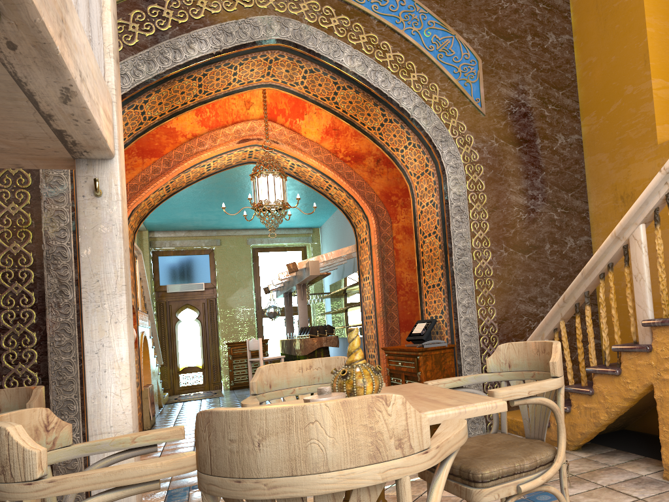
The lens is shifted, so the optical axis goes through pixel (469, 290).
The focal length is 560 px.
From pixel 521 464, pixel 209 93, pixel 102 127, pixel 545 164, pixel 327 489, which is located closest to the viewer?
pixel 327 489

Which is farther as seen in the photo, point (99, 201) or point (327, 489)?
point (99, 201)

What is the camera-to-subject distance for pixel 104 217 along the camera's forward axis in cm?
323

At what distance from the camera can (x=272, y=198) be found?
7686 millimetres

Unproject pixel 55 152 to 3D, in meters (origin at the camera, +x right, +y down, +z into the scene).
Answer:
(-2.29, -0.76, 3.07)

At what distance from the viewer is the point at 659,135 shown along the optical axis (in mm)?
6197

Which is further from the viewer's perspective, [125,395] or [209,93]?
[209,93]

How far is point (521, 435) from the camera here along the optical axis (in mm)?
5993

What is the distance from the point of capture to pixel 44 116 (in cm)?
259

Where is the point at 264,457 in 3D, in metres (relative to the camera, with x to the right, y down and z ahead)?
(-0.48, 0.39, 1.32)

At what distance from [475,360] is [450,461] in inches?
189

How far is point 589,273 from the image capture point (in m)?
4.80

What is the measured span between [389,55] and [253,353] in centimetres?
1103

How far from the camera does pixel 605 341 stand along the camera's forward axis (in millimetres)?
4747

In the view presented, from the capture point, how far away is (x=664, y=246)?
6.17 metres

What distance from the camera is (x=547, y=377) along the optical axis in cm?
296

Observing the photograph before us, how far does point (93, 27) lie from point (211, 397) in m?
11.9

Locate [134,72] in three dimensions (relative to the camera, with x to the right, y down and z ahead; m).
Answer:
(-3.13, -2.02, 5.15)

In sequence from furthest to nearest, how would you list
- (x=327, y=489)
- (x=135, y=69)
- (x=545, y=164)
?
(x=545, y=164) → (x=135, y=69) → (x=327, y=489)

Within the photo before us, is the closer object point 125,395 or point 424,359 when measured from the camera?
point 125,395

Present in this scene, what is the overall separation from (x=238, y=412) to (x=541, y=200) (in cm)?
606

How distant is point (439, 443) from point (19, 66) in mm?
2188

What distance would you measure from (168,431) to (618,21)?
650cm
